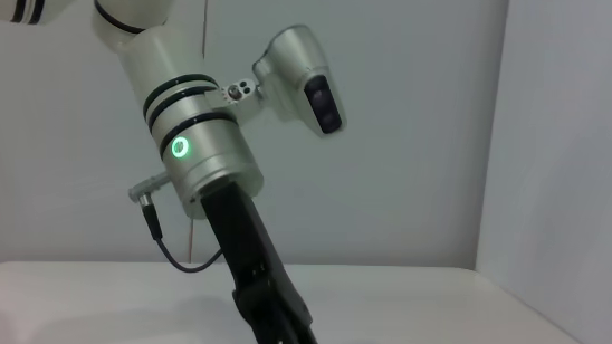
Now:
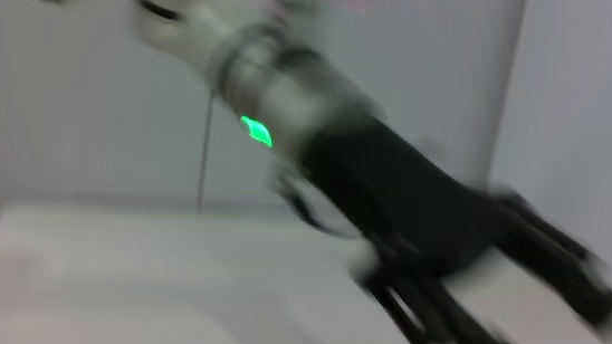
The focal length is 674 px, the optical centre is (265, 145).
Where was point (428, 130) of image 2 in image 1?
[416, 158]
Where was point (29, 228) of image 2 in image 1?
[14, 280]
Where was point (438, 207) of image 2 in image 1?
moved
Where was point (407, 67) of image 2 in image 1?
[390, 96]
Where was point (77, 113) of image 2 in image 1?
[60, 159]
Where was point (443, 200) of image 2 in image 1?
moved
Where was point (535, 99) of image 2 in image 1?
[521, 122]
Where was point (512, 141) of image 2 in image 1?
[501, 164]
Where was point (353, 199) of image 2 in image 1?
moved
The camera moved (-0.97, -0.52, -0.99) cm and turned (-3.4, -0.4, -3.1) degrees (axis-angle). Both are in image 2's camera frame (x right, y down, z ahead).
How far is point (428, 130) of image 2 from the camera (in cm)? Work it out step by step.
In image 1: (416, 158)
Lens distortion: small
With the camera's turn undone = (416, 158) rotated by (3.4, 0.4, 3.1) degrees = (421, 126)
Parallax in x = 421 - 428 = -7 px, too small to triangulate
Estimated depth ~ 85.7 cm
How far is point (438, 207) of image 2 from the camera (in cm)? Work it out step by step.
In image 1: it moved, so can't triangulate
Estimated depth ~ 33.9 cm
